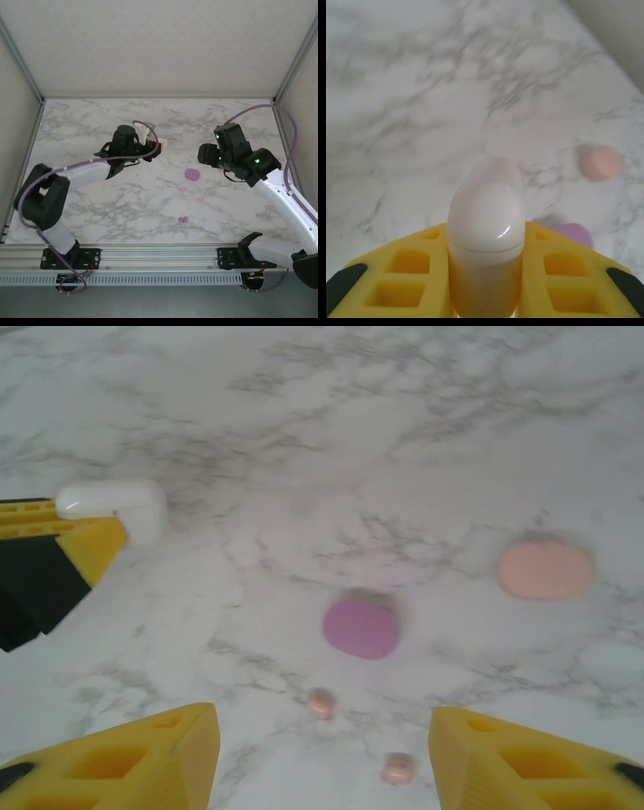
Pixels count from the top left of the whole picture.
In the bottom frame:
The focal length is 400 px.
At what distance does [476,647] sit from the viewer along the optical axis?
30.4 centimetres

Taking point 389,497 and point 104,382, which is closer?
point 389,497

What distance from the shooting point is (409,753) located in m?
0.301

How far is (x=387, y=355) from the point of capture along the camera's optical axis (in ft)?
1.251

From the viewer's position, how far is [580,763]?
63 mm

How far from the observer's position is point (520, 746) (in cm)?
6.9

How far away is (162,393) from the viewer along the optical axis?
0.452m

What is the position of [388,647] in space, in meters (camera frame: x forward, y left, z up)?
(0.300, -0.050, -0.057)

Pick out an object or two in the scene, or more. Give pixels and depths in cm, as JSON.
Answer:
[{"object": "peach case", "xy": [544, 569], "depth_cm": 27.9}, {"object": "purple case", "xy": [361, 627], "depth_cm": 30.7}]

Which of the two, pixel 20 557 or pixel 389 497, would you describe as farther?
pixel 389 497

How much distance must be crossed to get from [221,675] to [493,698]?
0.748 feet

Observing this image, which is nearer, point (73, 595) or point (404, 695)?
point (73, 595)

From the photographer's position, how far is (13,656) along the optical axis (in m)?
0.430

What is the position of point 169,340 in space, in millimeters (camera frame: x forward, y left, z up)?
(468, 181, 274)

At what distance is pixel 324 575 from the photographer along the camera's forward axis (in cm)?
35.1

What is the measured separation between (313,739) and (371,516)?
0.194 m

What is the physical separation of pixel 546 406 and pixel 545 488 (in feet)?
0.243

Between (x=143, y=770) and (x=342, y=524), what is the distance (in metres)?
0.307
